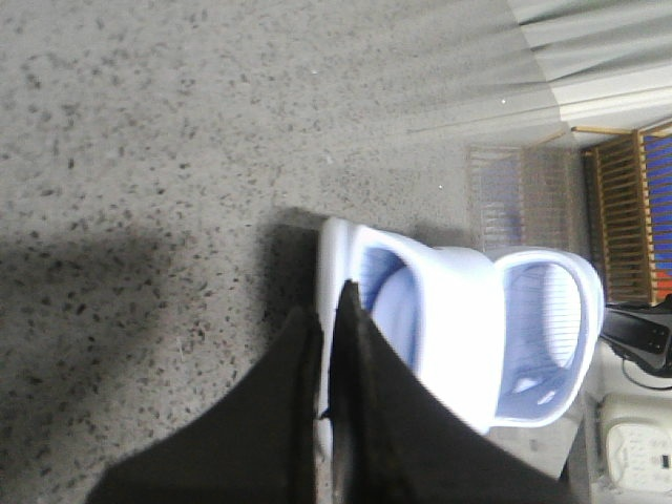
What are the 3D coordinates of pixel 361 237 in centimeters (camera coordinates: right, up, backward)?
(1.0, -0.4, -21.0)

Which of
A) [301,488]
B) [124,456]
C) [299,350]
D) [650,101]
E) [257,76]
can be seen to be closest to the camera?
[301,488]

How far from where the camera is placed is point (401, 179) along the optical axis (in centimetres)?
31.8

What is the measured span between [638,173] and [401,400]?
1.39 metres

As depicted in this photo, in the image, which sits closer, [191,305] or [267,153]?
[191,305]

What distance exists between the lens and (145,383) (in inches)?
5.70

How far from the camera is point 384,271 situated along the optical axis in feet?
0.73

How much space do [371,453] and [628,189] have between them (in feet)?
4.64

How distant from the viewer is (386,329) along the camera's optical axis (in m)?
0.22

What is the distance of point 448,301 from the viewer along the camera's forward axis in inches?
8.62

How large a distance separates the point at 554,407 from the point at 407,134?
0.19 metres

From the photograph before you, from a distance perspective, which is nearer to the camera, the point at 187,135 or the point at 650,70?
the point at 187,135

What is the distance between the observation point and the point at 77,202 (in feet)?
0.43

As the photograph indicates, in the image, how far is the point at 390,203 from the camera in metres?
0.30

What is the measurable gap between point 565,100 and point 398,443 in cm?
111.6

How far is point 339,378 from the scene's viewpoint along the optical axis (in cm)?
11.1

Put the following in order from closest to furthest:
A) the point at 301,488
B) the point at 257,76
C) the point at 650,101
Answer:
the point at 301,488, the point at 257,76, the point at 650,101

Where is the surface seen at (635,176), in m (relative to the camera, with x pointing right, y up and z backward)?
(0.727, 0.126, -1.264)

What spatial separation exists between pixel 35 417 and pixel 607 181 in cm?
144.7

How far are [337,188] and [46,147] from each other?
140mm

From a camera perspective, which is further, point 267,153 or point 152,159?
point 267,153

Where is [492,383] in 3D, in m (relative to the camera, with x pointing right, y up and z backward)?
(0.078, -0.077, -0.258)

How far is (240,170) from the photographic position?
0.611ft
